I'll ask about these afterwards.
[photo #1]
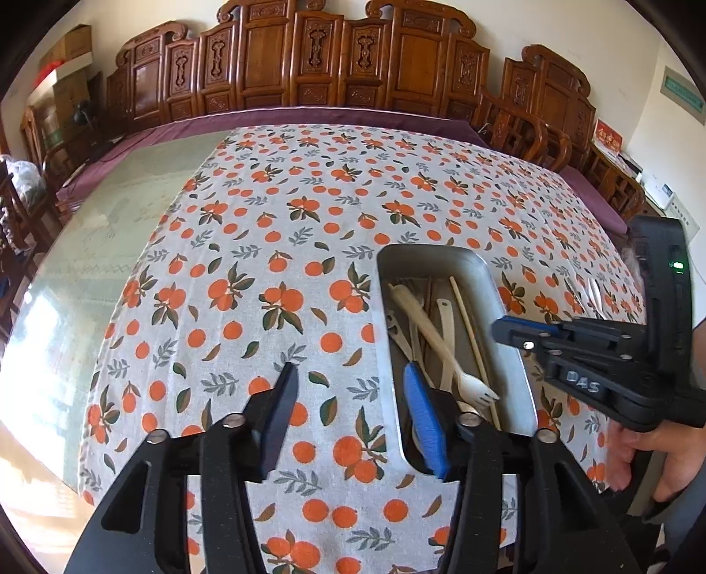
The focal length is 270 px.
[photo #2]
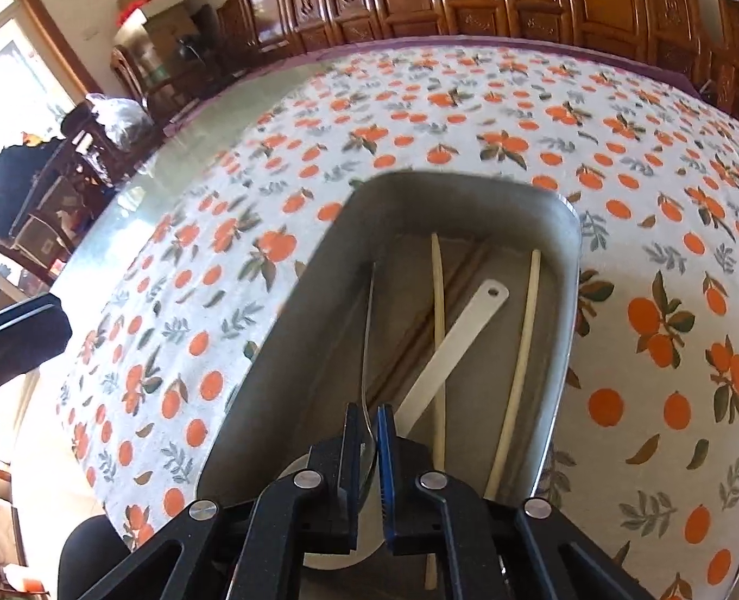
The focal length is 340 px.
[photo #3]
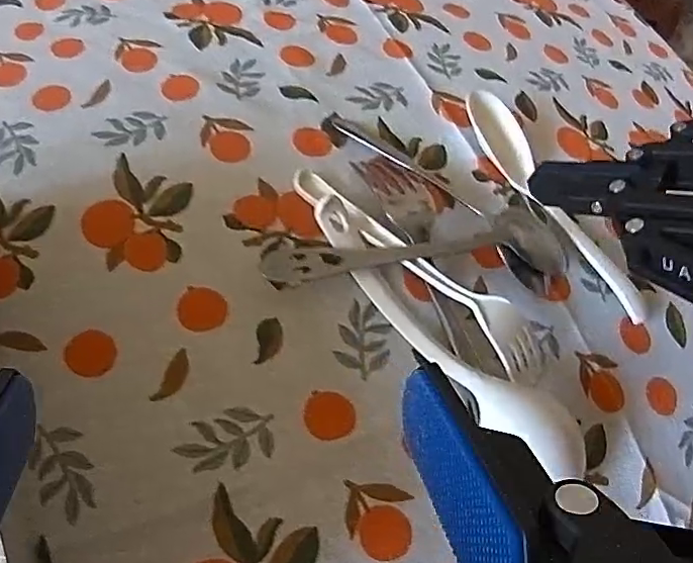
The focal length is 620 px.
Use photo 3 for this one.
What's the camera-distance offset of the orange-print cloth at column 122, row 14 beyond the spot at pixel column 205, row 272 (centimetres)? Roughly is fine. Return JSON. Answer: {"result_cm": 8}
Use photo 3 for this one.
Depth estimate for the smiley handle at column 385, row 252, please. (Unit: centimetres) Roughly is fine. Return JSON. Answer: {"result_cm": 28}
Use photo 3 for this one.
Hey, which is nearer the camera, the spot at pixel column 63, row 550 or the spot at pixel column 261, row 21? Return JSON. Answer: {"result": "spot at pixel column 63, row 550"}
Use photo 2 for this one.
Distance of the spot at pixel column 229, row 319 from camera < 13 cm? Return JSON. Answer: {"result": false}
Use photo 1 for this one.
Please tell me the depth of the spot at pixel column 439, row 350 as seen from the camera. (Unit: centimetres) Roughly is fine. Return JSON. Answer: {"result_cm": 25}
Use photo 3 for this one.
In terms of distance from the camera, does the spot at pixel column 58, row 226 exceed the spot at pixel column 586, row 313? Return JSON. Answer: {"result": false}
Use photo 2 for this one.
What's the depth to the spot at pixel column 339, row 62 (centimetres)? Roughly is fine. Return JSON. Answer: {"result_cm": 56}
